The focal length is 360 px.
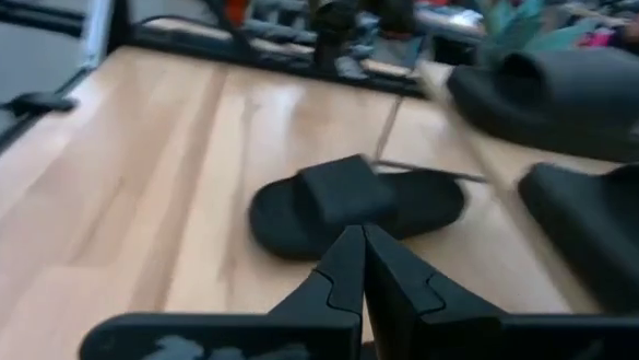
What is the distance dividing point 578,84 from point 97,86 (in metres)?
0.548

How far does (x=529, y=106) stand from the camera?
252mm

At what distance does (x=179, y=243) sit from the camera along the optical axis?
0.322 meters

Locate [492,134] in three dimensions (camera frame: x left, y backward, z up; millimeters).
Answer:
(-127, -254, 34)

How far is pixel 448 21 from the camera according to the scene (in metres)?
2.255

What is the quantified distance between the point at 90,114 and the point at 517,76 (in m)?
0.470

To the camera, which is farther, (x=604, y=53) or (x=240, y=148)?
(x=240, y=148)

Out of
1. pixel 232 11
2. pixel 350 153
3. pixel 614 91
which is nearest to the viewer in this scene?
pixel 614 91

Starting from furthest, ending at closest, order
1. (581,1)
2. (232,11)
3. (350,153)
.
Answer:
(581,1) > (232,11) > (350,153)

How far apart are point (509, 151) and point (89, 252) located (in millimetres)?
338

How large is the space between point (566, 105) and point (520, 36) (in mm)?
325

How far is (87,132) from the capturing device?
40.5 cm

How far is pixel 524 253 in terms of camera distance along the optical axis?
412mm

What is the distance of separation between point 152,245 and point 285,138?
0.791ft

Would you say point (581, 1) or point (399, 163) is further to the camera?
point (581, 1)

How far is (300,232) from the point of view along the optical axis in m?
0.309

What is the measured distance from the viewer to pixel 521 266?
393 millimetres

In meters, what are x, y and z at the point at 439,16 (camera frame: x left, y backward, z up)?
(-0.786, -2.265, 1.065)

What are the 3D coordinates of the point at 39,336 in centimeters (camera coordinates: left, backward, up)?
(18.5, -23.4, -10.3)

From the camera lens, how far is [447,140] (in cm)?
60.7

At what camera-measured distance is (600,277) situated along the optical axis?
5.63 inches

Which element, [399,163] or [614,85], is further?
[399,163]

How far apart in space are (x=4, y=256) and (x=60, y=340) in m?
0.094
